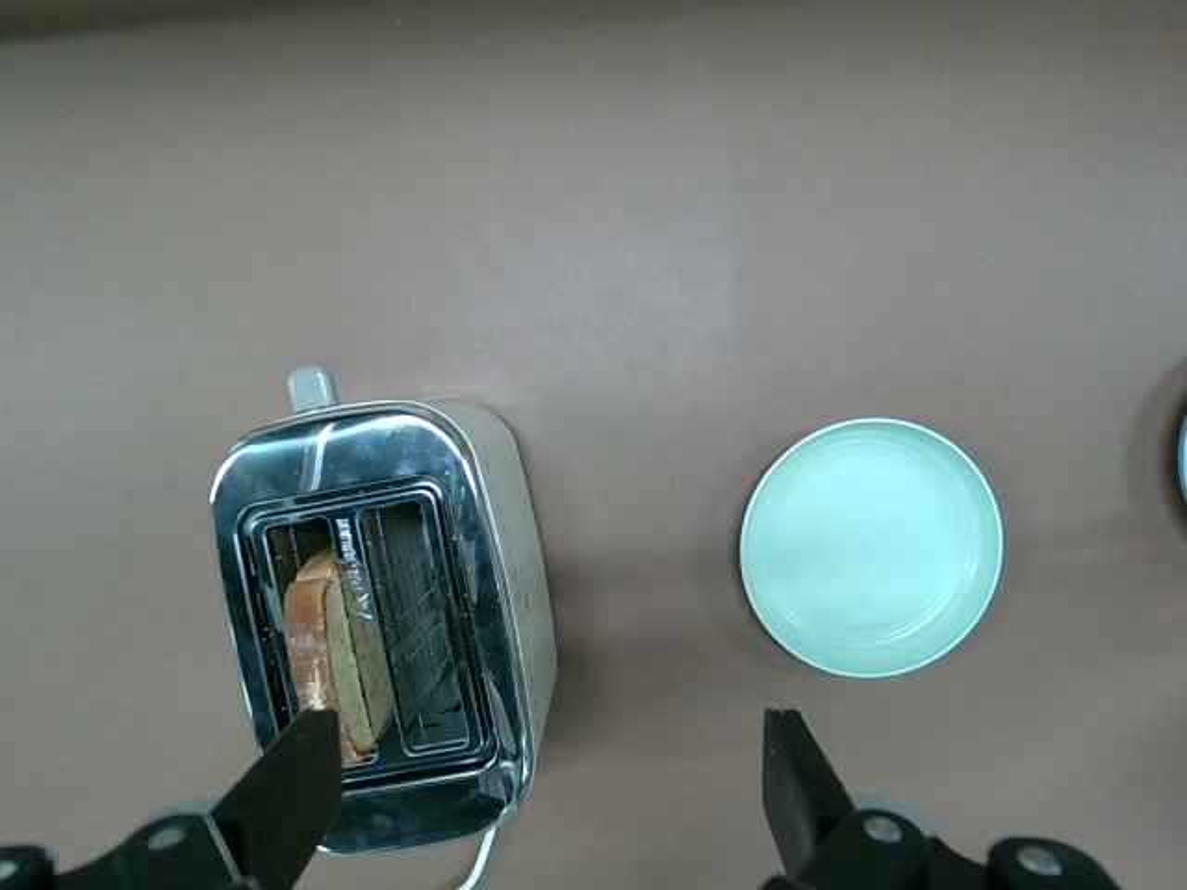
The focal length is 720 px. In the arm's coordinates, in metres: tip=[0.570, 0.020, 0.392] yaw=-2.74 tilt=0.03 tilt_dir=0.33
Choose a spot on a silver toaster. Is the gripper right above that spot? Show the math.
Silver toaster: pixel (381, 622)
Where the gripper would land: (604, 488)
Error right in the image ≈ -0.121 m
Error up in the image ≈ -0.050 m
Image right, in the arm's axes = (cos(yaw), sin(yaw)) = (cos(-2.74), sin(-2.74)) = (-0.920, -0.391)
Image up, in the arm's axes = (-sin(yaw), cos(yaw)) = (0.391, -0.920)
Move = error right · image right + error up · image up = -0.121 · (-0.920, -0.391) + (-0.050) · (0.391, -0.920) = (0.092, 0.093) m
Goal = tip + move = (0.570, 0.020) + (0.092, 0.093) = (0.662, 0.113) m
Length of the move = √(0.092² + 0.093²) = 0.131 m
Lined up (within 0.02 m)? 0.131 ≥ 0.02, so no
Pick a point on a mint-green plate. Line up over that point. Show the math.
Mint-green plate: pixel (870, 546)
Where the gripper would land: (604, 488)
Error right in the image ≈ 0.206 m
Error up in the image ≈ -0.048 m
Image right, in the arm's axes = (cos(yaw), sin(yaw)) = (cos(-2.74), sin(-2.74)) = (-0.920, -0.391)
Image up, in the arm's axes = (-sin(yaw), cos(yaw)) = (0.391, -0.920)
Move = error right · image right + error up · image up = 0.206 · (-0.920, -0.391) + (-0.048) · (0.391, -0.920) = (-0.208, -0.036) m
Goal = tip + move = (0.570, 0.020) + (-0.208, -0.036) = (0.362, -0.016) m
Length of the move = √((-0.208)² + (-0.036)²) = 0.211 m
Lined up before moving (within 0.02 m)? 0.211 ≥ 0.02, so no
